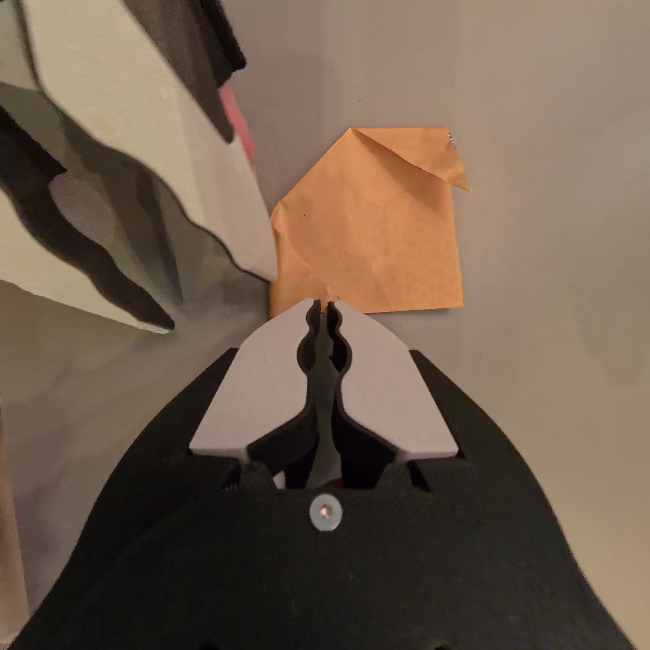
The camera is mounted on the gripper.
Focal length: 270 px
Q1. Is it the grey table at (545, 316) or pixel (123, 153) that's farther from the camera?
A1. The grey table at (545, 316)

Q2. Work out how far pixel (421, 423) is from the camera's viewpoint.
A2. Approximately 7.0cm

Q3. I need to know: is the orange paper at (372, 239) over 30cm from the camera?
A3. No

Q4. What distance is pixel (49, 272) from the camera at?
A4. Approximately 9.0cm

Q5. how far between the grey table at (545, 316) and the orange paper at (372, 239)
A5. Approximately 10.3cm

